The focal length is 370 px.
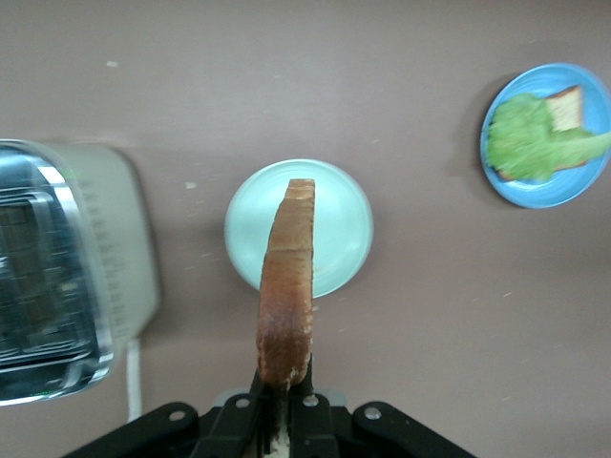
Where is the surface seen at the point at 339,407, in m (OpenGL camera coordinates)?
(0.010, -0.059, -0.123)

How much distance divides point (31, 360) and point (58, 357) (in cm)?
2.4

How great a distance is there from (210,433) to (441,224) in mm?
518

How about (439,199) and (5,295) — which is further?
(439,199)

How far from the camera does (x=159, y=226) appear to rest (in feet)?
1.689

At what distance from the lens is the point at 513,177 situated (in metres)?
0.536

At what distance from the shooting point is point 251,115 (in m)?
0.498

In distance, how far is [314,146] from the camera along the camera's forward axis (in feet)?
1.687

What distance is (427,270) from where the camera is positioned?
1.869 feet

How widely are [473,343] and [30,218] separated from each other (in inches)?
24.41

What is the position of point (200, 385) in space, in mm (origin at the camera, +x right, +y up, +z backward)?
(-167, -237, -570)

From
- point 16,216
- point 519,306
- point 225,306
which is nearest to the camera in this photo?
point 16,216

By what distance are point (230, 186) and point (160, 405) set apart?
35.8 cm

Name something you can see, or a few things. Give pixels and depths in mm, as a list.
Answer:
- blue plate [541,194]: 550 mm
- pale green plate [342,227]: 532 mm
- toaster [57,286]: 341 mm
- frilly lettuce leaf [530,138]: 504 mm

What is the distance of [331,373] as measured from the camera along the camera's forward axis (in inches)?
23.18

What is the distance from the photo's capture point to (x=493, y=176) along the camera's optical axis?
534 millimetres

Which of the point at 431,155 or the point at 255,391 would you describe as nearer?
the point at 255,391

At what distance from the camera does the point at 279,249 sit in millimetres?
131
